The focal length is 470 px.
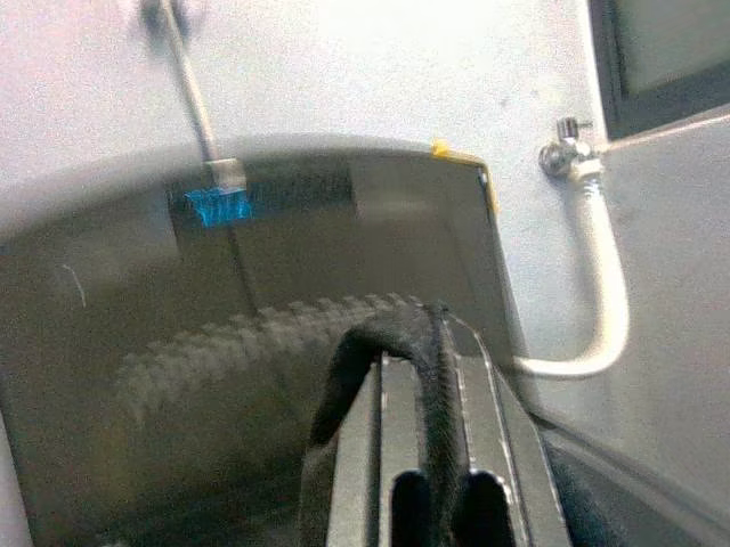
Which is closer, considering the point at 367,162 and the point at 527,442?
the point at 527,442

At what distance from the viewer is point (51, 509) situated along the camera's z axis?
1.103ft

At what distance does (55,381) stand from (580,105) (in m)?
0.74

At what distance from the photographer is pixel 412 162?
42.0 cm

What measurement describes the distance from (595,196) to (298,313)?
44.3 centimetres

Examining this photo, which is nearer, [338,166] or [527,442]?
[527,442]

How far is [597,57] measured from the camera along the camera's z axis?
0.70 metres

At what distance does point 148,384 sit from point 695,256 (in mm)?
674

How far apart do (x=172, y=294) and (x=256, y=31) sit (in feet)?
1.19

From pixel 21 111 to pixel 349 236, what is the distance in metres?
0.38

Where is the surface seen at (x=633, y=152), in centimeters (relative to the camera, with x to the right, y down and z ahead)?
(38.6, -17.3, 66.9)

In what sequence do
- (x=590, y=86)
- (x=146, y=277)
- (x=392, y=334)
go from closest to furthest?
1. (x=392, y=334)
2. (x=146, y=277)
3. (x=590, y=86)

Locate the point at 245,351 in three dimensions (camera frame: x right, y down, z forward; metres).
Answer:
(-0.099, 0.066, 0.377)

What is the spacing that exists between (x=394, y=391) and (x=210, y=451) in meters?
0.35

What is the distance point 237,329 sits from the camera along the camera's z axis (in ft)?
1.22

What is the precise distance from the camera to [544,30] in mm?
682

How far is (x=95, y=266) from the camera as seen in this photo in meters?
0.34

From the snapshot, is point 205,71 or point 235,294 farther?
point 205,71

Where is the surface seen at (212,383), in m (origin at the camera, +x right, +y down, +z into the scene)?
(-0.124, 0.090, 0.372)

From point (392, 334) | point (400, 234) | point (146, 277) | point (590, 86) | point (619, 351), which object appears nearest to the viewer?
point (392, 334)

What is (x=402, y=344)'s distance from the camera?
0.09 m

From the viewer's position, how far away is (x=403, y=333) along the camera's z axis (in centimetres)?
9.1

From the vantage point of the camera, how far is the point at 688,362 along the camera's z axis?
663 millimetres
